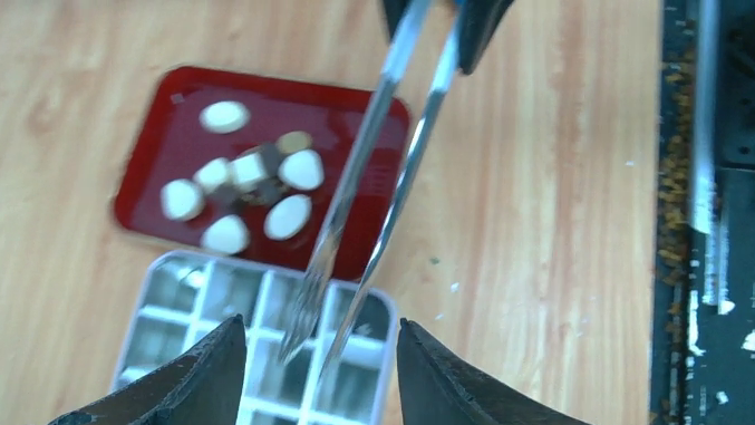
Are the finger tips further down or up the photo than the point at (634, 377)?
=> up
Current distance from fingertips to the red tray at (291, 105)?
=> 32.5 cm
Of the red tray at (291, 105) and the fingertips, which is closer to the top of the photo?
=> the red tray at (291, 105)
